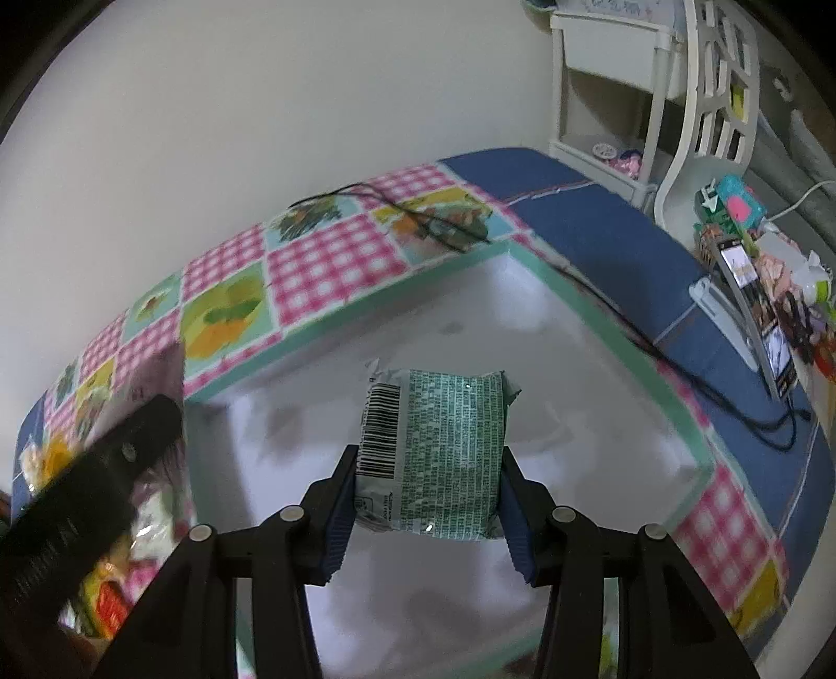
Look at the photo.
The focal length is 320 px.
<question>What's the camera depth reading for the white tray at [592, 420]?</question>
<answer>Somewhere near 7.1 inches.</answer>
